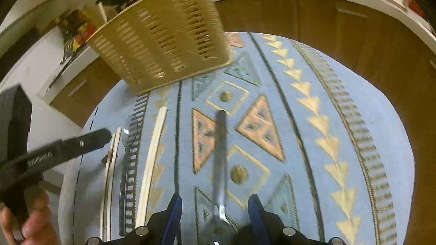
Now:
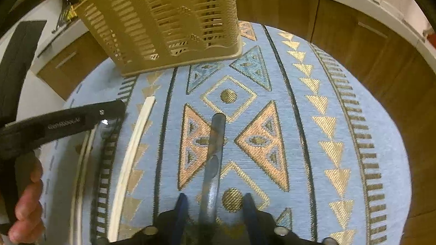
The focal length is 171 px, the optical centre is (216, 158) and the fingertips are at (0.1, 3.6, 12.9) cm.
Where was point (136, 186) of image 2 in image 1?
[159, 178]
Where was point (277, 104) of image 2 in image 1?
[266, 96]
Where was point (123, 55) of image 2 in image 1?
[134, 76]
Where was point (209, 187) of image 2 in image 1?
[218, 169]
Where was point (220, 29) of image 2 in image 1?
[211, 43]
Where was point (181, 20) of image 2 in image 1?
[178, 41]
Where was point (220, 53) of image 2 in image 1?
[214, 63]
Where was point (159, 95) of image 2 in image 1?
[170, 105]
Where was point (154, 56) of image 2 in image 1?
[161, 74]
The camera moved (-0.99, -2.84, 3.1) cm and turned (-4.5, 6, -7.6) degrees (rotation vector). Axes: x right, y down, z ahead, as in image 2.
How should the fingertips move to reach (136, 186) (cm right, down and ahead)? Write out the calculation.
Same point in image 1: (159, 178)
Lens distortion: too large to triangulate
Depth by eye ≈ 14.8 cm
Right of the camera ≈ -7.6 cm
Down from the camera ≈ 2.7 cm
Offset = (right, down, depth) − fingertips = (-7.6, 2.7, 14.8) − (0.1, 3.6, 12.9) = (-7.7, -0.9, 1.9) cm
Is that point where the fingertips would close? no
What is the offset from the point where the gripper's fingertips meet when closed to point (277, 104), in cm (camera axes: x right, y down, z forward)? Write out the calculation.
Same point in image 1: (266, 96)
Lens distortion: small
Without the rotation = (266, 96) rotated by (4.5, -6, 7.6) degrees = (257, 88)
Parallax in x = 257 − 277 = -20 px
Pixels from centre = 257 − 216 = 41 px
Depth = (focal length × move right − pixels from centre × move ahead) ÷ parallax = (171 × (-0.99) − 41 × 3.1) ÷ (-20) = (-169.29 − 127.1) ÷ (-20) = -296.39 ÷ (-20) = 14.8 cm
Right of the camera ≈ 5.7 cm
Down from the camera ≈ -5.0 cm
Offset = (right, down, depth) − fingertips = (5.7, -5.0, 14.8) − (0.1, 3.6, 12.9) = (5.6, -8.6, 1.9) cm
Is that point where the fingertips would close? no
